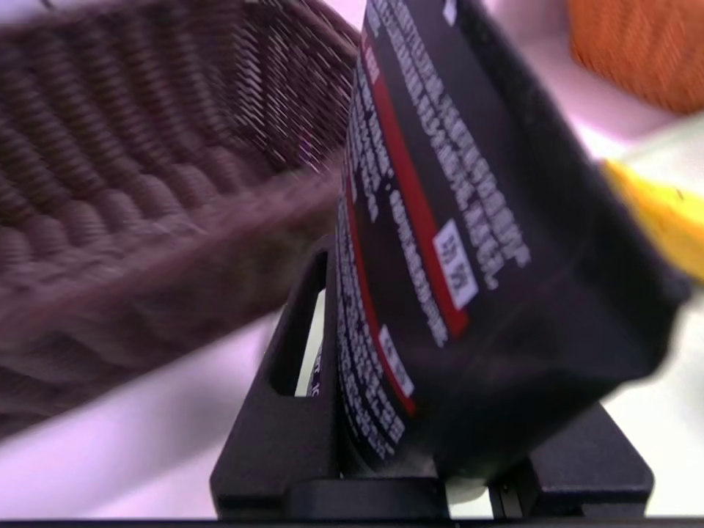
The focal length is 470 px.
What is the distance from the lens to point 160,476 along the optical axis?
195 millimetres

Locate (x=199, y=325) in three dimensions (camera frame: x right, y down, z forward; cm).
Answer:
(-6.8, 2.8, 21.1)

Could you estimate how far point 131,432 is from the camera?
0.209 m

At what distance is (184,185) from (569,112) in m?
0.283

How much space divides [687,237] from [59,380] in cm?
28.4

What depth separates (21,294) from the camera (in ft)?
0.442

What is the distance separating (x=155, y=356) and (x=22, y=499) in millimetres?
75

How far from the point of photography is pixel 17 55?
236mm

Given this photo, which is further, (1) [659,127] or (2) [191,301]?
(1) [659,127]

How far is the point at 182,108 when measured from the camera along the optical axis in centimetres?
29.1

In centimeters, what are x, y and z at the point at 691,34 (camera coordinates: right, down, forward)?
(20.6, -13.9, 28.1)

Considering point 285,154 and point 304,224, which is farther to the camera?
point 285,154

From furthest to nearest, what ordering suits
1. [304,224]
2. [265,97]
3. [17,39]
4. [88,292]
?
[265,97] → [17,39] → [304,224] → [88,292]

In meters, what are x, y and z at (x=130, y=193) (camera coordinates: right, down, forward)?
(-0.138, -0.044, 0.295)

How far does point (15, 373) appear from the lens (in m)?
0.164

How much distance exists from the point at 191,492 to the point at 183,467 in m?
0.011

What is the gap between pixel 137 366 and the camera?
21.2cm

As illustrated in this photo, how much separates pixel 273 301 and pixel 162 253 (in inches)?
3.56

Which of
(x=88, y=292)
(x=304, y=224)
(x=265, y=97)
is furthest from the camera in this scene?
(x=265, y=97)

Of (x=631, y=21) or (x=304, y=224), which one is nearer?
(x=304, y=224)

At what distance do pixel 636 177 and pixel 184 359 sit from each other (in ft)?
0.834

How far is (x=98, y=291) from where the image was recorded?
0.457ft

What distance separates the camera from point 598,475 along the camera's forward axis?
6.7 cm
